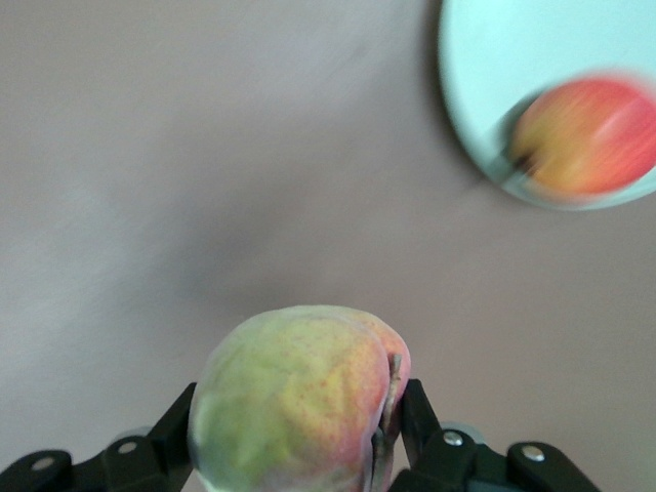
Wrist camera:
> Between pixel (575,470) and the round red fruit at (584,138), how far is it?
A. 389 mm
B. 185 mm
B. 185 mm
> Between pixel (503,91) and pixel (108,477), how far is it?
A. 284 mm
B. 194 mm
A. 284 mm
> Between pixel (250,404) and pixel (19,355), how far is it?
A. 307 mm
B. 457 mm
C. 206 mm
A. 307 mm
